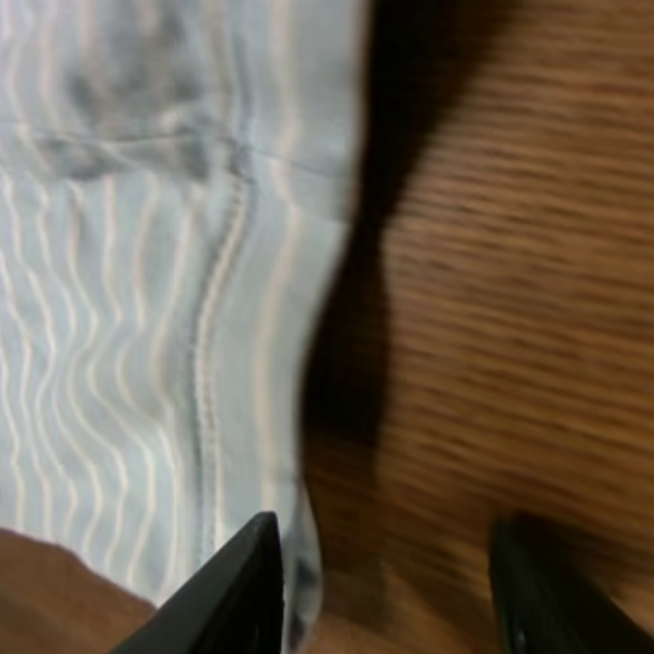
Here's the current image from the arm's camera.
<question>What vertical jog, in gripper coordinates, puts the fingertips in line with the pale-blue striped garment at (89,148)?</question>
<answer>5.7 centimeters up</answer>
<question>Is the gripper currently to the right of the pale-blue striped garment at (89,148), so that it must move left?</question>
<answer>Yes</answer>
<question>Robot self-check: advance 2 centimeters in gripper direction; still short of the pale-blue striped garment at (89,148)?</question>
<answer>Yes</answer>
